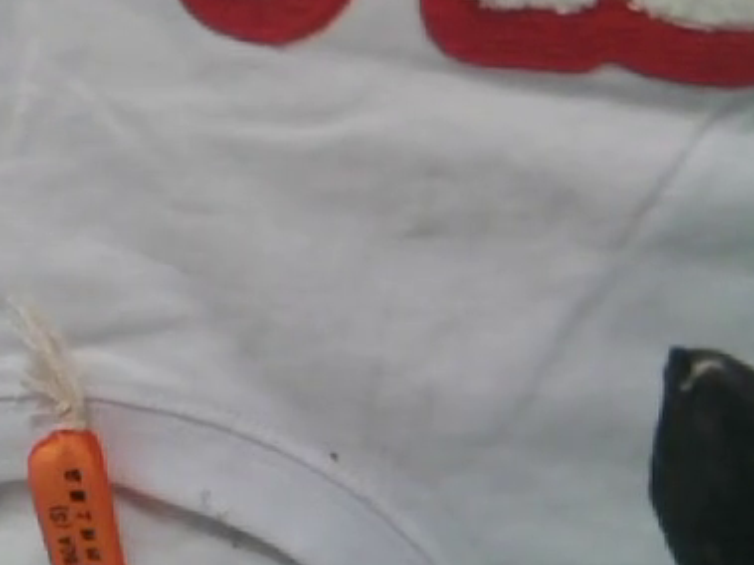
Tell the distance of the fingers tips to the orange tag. 91 mm.
